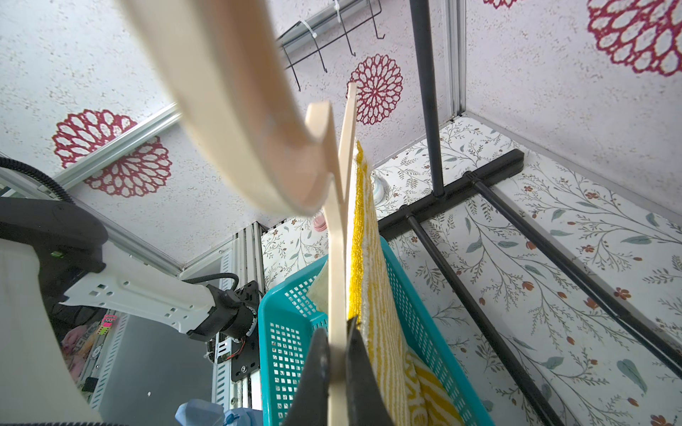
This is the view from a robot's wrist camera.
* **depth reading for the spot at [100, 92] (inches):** 18.9
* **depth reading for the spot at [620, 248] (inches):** 14.8
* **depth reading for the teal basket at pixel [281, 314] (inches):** 18.2
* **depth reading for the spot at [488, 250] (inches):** 17.8
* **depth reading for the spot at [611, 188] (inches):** 17.3
